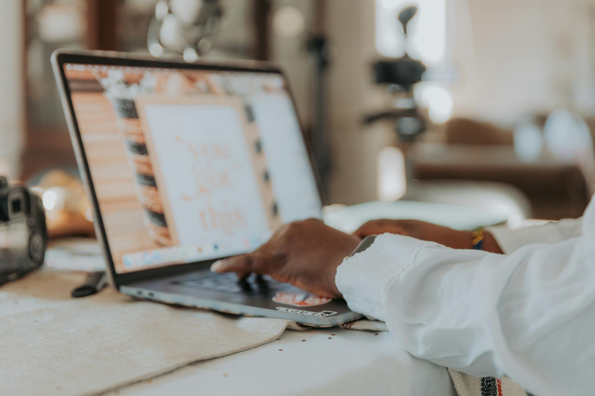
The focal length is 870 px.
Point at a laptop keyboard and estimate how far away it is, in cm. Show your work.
Location: (230, 282)
Edge pixels: (171, 281), (287, 285)
Size in the image = √((287 − 171)² + (285 − 281)²) = 116 px
Actual size ≈ 11.1 cm
Depth = focal length × actual size / size in the image = 870 × 11.1 / 116 = 83.2 cm
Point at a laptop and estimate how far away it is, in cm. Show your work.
Location: (192, 176)
Edge pixels: (97, 53), (316, 326)
Size in the image = √((316 − 97)² + (326 − 53)²) = 350 px
Actual size ≈ 36.9 cm
Depth = focal length × actual size / size in the image = 870 × 36.9 / 350 = 91.7 cm
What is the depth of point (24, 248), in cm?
89.1
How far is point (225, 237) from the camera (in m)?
0.939
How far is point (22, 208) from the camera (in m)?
0.883
